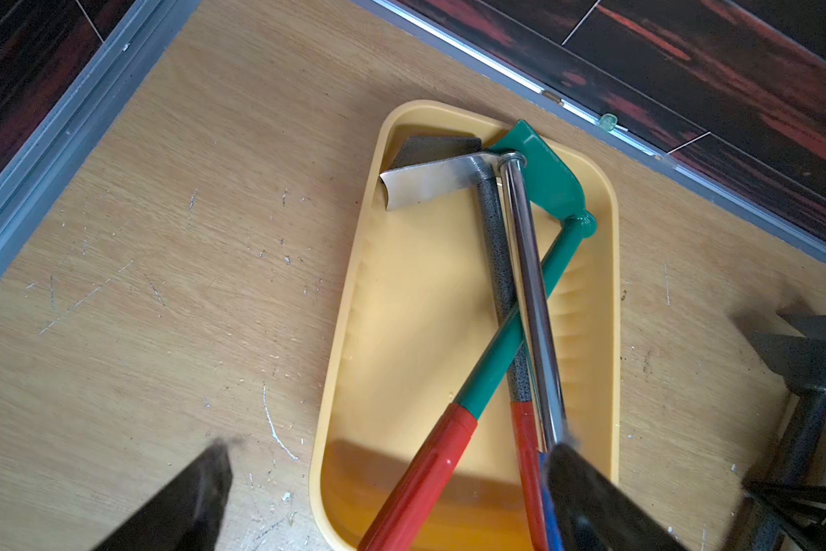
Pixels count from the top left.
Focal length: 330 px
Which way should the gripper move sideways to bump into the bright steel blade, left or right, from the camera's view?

right

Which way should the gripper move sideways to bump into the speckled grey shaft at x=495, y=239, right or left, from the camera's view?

right

